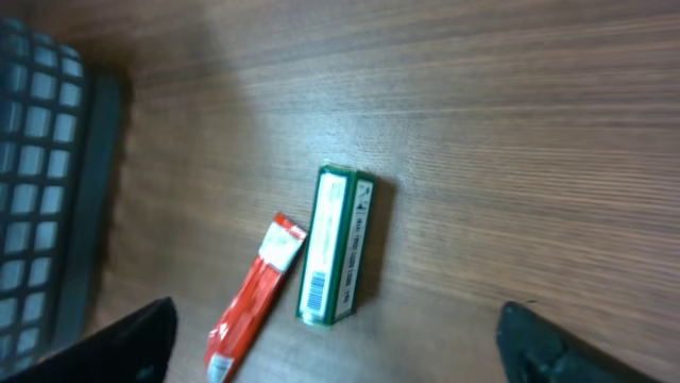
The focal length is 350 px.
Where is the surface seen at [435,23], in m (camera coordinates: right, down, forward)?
(0.062, -0.104, 0.215)

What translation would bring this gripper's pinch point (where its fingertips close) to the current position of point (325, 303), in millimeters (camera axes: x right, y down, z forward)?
(-6, 30, 104)

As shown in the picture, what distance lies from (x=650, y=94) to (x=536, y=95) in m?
0.047

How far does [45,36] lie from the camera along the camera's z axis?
1.097 feet

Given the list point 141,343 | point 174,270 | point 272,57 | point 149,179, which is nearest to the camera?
point 141,343

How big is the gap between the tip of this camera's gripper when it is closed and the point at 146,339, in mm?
47

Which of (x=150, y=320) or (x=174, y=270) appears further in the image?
(x=174, y=270)

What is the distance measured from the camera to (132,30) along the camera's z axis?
0.390m

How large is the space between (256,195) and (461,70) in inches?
6.78

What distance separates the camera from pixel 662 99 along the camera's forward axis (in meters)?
0.159

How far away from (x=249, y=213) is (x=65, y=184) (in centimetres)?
21.7

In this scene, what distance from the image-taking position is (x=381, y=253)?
21.9cm

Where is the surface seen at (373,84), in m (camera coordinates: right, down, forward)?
(0.025, -0.072, 0.233)

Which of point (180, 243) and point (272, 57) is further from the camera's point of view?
point (180, 243)

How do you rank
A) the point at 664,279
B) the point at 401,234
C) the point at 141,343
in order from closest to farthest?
the point at 141,343
the point at 664,279
the point at 401,234

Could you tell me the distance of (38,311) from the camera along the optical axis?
34.5 centimetres

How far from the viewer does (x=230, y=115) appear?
298mm

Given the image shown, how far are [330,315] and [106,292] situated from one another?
30.0 cm

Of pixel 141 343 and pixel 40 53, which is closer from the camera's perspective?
pixel 141 343

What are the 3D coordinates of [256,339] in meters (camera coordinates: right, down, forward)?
(-0.061, 0.114, 0.263)

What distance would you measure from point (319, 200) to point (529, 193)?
115 millimetres

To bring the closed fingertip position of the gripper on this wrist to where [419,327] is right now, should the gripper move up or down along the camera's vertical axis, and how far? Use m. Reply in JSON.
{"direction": "down", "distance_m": 0.046}

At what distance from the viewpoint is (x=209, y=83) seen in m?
0.315

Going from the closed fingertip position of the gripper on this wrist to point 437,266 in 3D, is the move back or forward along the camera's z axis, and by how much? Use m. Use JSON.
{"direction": "forward", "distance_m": 0.107}

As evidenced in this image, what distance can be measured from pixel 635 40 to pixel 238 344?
30.0cm

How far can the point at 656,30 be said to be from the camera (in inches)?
6.38

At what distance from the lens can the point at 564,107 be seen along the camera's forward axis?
0.177 meters
